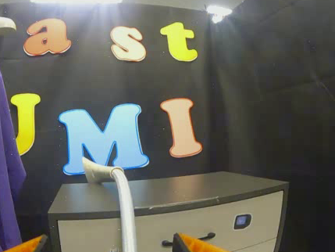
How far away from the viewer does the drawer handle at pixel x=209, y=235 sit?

45.8 cm

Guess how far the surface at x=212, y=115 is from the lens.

115.8 cm

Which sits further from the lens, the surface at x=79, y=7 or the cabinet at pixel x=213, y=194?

The surface at x=79, y=7

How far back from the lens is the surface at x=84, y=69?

106.1 cm

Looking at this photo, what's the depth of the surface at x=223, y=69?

119.0 cm

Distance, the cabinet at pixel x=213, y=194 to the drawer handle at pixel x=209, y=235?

9.7 cm

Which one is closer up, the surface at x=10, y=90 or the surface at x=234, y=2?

The surface at x=10, y=90

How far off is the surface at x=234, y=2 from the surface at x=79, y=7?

262.5 cm

